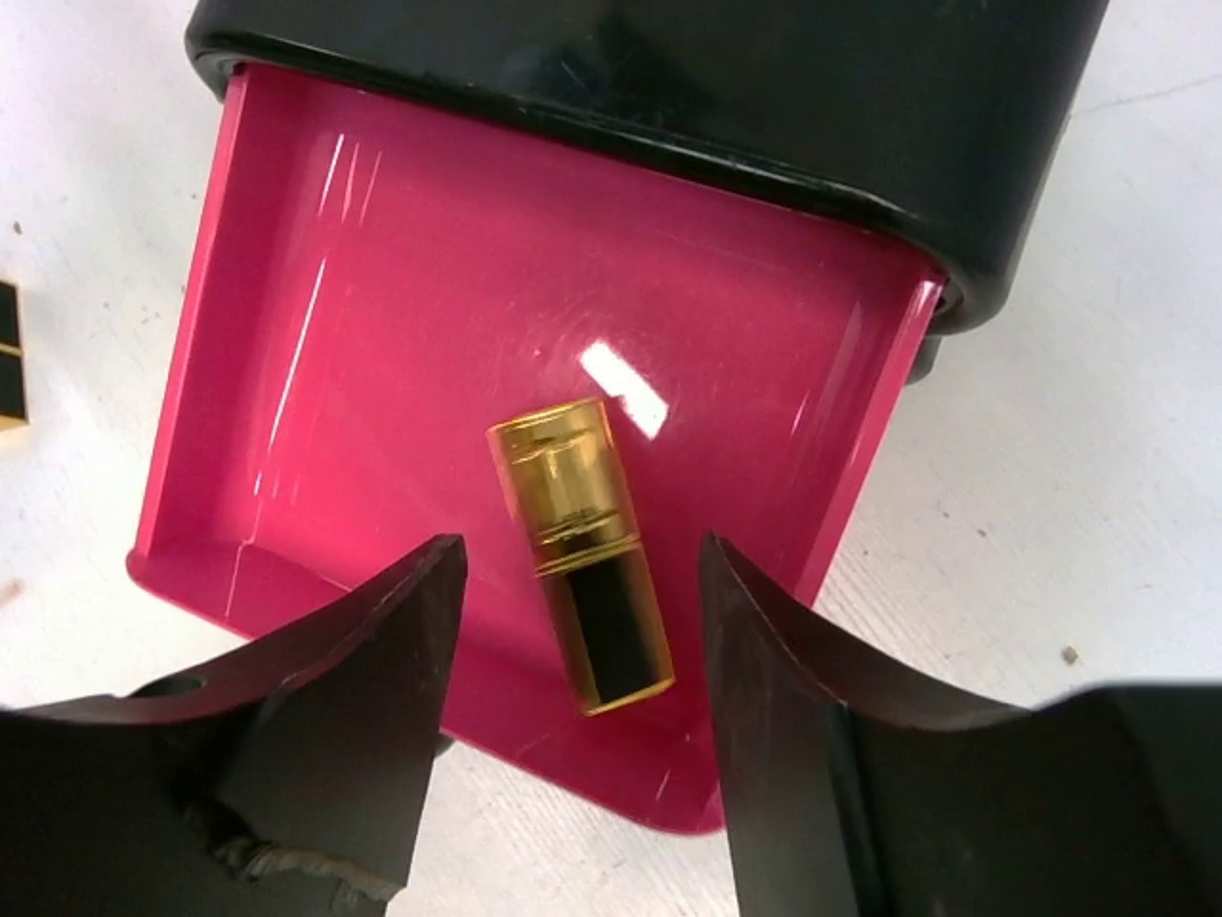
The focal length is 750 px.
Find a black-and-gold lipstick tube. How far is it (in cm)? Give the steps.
Pixel: (562, 472)
Opposite edges: (543, 411), (633, 701)
Size in the image = sqrt((633 - 543)^2 + (701 - 411)^2) = 304 px
True size: about 7.4 cm
Distance from the camera = focal length * true size / size in the image = 750 * 7.4 / 304 = 18.3 cm
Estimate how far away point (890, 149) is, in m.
0.136
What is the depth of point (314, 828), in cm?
8.3
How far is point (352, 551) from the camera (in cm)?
21.2
